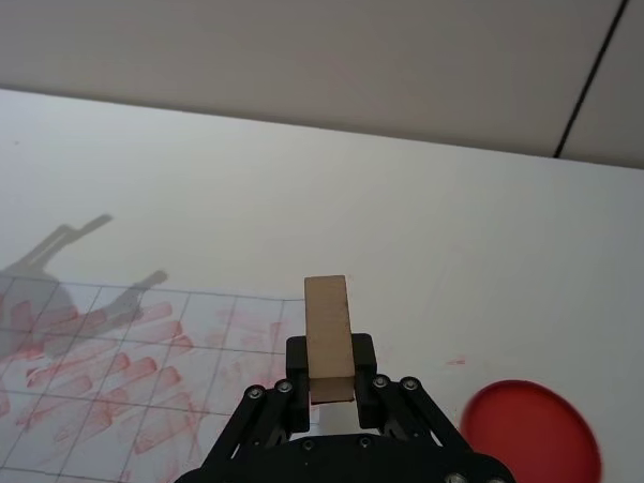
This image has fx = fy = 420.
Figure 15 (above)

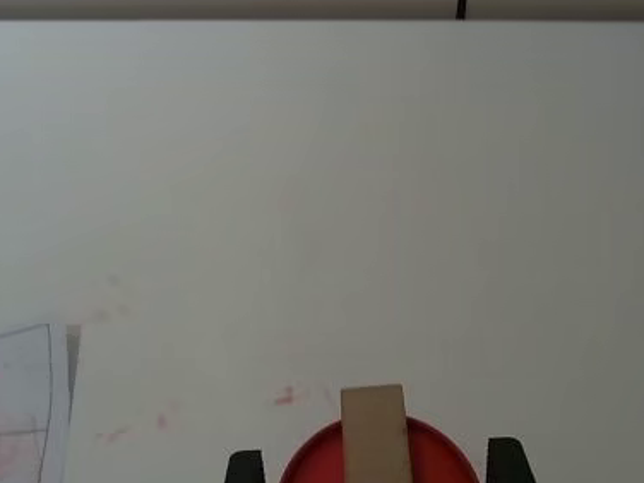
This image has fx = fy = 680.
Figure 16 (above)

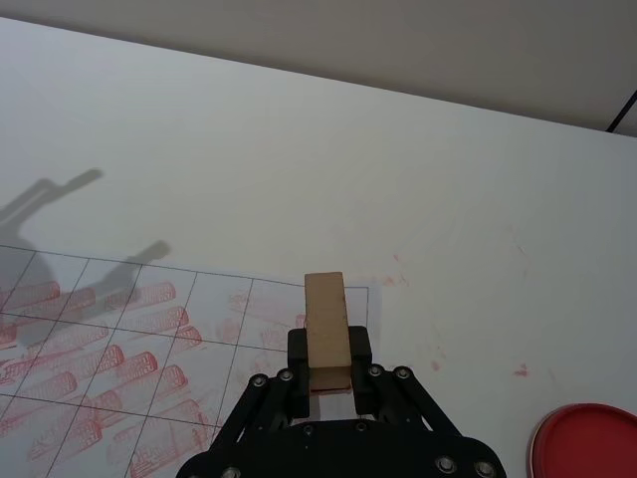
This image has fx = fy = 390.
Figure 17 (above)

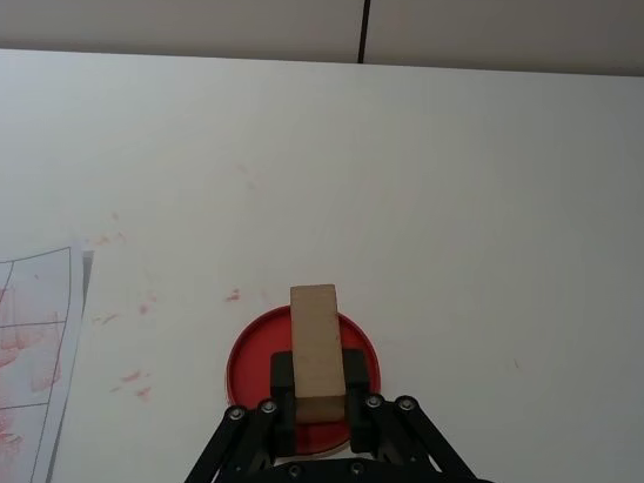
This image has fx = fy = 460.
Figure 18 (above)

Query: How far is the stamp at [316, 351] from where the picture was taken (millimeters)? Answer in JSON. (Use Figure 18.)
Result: {"value_mm": 164}
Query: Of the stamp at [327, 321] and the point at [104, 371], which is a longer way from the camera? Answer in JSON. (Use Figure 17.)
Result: {"value": "point at [104, 371]"}
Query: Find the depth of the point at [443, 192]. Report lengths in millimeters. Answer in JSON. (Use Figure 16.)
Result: {"value_mm": 286}
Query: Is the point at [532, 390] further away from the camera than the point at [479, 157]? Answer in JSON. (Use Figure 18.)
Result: {"value": false}
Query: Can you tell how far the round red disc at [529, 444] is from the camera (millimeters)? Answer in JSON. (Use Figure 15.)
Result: {"value_mm": 222}
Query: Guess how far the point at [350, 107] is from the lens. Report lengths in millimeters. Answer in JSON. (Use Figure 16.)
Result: {"value_mm": 315}
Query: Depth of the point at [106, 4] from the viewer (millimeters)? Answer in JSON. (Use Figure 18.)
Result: {"value_mm": 331}
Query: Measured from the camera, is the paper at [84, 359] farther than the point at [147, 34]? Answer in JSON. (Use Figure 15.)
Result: {"value": false}
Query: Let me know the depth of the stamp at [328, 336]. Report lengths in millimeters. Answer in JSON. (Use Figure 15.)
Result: {"value_mm": 164}
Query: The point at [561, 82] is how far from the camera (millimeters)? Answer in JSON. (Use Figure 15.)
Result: {"value_mm": 321}
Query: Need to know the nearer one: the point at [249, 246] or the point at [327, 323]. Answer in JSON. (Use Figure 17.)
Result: {"value": "point at [327, 323]"}
